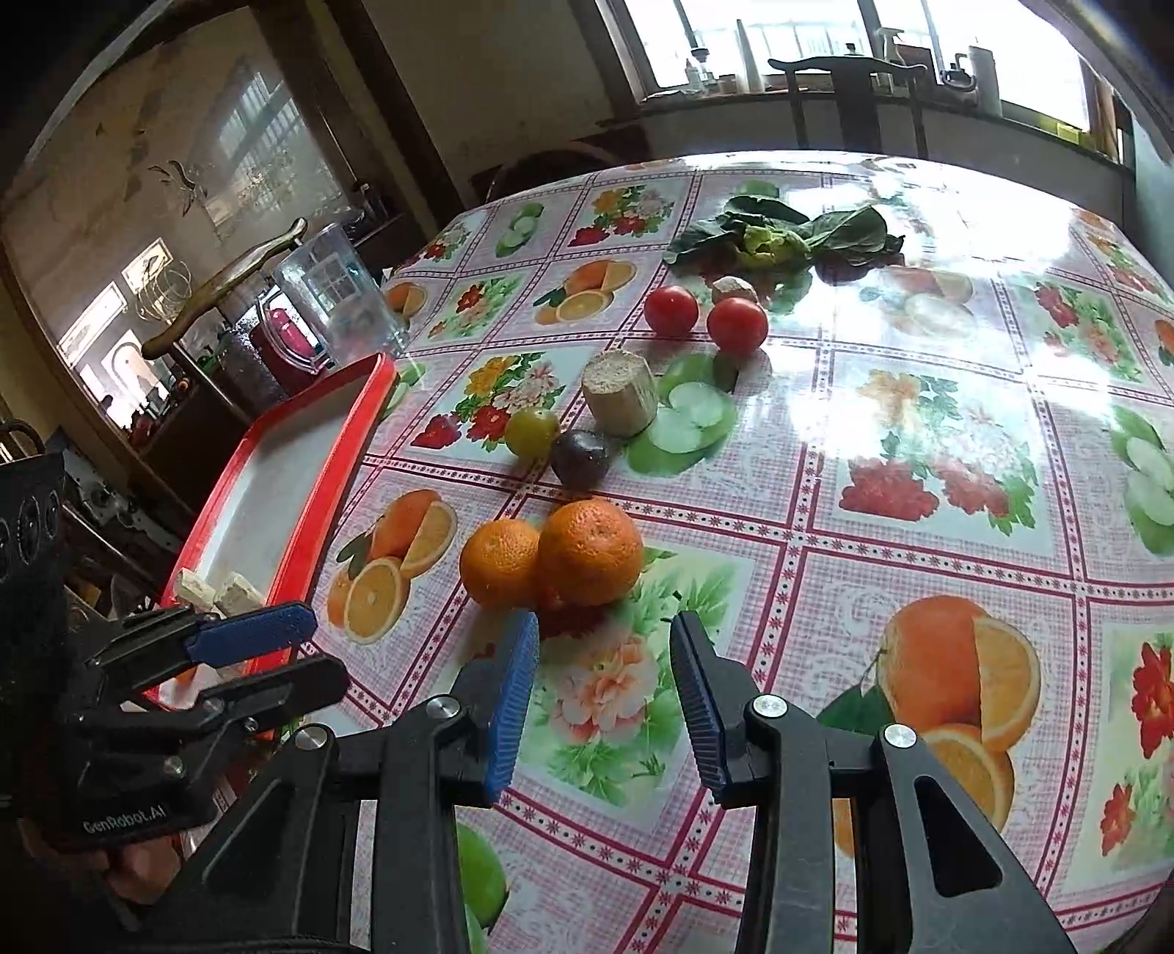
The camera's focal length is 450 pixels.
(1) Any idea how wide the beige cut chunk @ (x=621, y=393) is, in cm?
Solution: 3.3 cm.
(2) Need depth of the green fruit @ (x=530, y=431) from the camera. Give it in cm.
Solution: 20.8 cm.
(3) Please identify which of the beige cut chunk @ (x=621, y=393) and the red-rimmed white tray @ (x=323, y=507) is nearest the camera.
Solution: The beige cut chunk.
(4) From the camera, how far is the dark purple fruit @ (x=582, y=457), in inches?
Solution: 7.3 in.
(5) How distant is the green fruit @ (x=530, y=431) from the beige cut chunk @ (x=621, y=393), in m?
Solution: 0.046 m.
